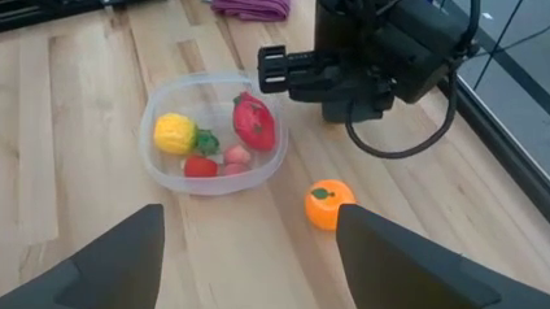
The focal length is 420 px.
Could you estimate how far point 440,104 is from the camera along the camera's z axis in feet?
1.960

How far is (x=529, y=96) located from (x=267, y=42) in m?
1.477

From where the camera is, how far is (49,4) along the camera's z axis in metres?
0.654

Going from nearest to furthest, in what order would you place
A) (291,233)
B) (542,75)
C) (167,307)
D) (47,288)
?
(47,288) → (167,307) → (291,233) → (542,75)

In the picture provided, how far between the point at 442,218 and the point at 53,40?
0.622 metres

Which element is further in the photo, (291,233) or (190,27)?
(190,27)

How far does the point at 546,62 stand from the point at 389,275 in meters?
2.118

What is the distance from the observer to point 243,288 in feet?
1.449

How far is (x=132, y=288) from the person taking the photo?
7.5 cm

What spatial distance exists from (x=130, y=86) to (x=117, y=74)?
1.37 inches

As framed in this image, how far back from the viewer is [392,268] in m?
0.084

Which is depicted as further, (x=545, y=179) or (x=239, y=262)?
(x=545, y=179)

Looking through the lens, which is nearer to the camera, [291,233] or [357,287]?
[357,287]

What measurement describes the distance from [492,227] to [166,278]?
363 millimetres

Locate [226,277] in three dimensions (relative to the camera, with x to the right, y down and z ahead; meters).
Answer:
(-0.053, 0.130, 0.447)

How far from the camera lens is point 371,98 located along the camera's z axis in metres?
0.425

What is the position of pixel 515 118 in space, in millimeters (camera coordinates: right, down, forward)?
(886, -134, 1691)

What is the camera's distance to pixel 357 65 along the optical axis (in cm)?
41.4

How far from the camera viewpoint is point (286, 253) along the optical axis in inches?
18.35

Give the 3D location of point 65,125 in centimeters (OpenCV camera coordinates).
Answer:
(-29.0, -4.0, 54.7)

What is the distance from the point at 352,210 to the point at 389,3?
29.2cm

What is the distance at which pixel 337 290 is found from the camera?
0.450 m

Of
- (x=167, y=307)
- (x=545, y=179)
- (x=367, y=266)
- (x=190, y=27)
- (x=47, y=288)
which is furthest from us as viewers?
(x=190, y=27)
